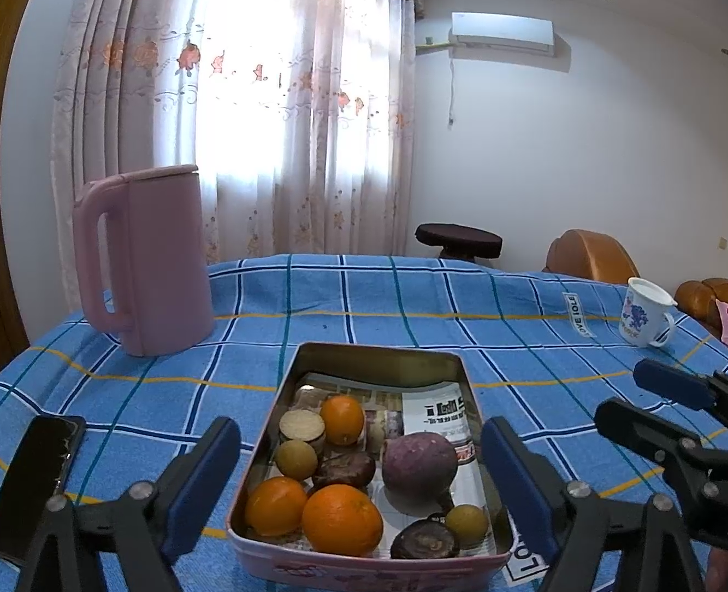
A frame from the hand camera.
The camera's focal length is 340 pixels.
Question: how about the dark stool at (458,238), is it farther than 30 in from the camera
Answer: Yep

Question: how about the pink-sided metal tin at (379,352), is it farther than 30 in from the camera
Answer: Nope

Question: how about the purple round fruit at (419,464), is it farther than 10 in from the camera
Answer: Nope

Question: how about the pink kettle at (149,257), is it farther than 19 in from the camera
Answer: Nope

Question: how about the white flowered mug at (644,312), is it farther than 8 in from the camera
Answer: Yep

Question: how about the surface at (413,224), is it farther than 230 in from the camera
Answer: Nope

